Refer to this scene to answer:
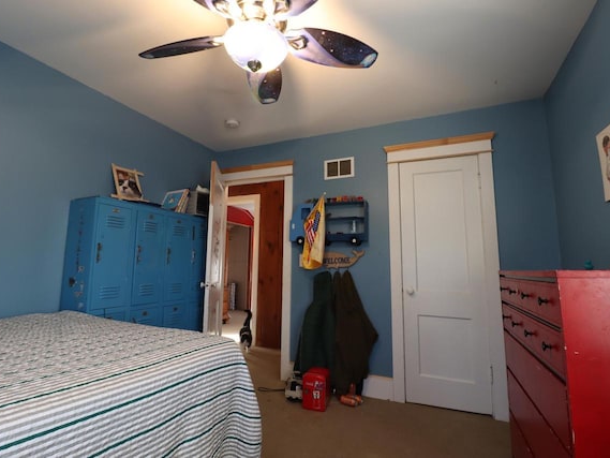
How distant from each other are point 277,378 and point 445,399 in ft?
5.11

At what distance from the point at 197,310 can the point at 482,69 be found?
309 cm

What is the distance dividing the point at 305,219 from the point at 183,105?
1.49m

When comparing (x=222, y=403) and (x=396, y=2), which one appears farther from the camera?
(x=396, y=2)

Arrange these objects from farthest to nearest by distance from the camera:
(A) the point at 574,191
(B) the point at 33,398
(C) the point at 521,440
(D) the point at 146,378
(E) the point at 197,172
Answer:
(E) the point at 197,172 > (A) the point at 574,191 > (C) the point at 521,440 > (D) the point at 146,378 > (B) the point at 33,398

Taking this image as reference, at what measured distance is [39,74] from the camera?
2.13 m

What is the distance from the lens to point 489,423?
242 centimetres

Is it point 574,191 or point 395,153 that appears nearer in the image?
point 574,191

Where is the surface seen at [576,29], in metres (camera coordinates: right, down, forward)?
(1.55, -1.14, 1.90)

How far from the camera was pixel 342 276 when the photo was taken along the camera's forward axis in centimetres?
302

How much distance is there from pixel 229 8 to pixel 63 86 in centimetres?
173

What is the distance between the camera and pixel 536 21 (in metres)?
1.85

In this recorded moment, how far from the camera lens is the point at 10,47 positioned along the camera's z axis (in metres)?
1.99

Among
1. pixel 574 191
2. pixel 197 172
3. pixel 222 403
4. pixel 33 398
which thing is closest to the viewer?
pixel 33 398

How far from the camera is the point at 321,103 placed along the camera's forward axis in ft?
8.85

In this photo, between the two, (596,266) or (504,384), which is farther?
(504,384)

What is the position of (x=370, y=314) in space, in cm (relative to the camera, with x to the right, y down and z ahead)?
(59, 78, 294)

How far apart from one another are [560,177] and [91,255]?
3.40 meters

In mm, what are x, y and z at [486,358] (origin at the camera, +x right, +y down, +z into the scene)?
(1428, 1025, 2590)

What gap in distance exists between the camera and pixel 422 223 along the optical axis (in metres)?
2.87

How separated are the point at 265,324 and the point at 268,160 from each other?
92.1 inches

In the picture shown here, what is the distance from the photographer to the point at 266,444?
200cm

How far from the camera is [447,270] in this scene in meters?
2.76
